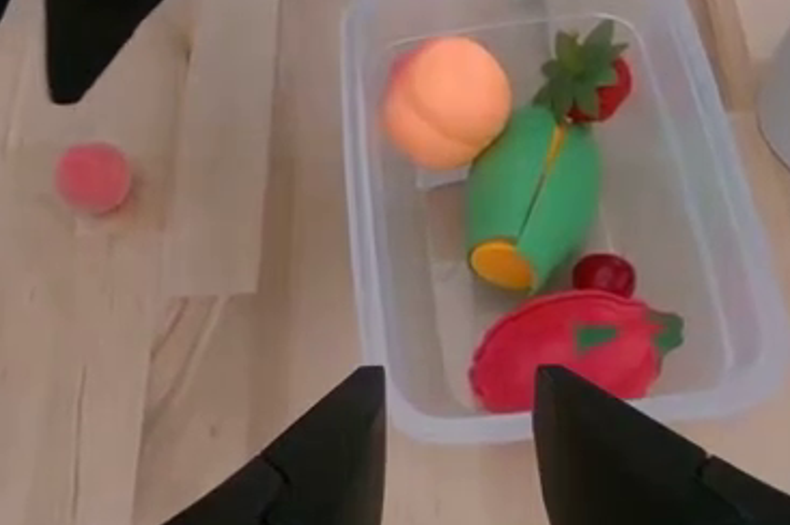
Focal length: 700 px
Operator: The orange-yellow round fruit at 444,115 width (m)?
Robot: 0.048 m.
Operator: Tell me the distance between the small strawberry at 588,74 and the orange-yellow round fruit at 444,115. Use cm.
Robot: 6.1 cm.
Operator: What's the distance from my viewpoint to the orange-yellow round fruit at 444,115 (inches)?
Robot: 10.0 in.
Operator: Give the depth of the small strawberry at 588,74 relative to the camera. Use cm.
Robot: 26.8 cm.
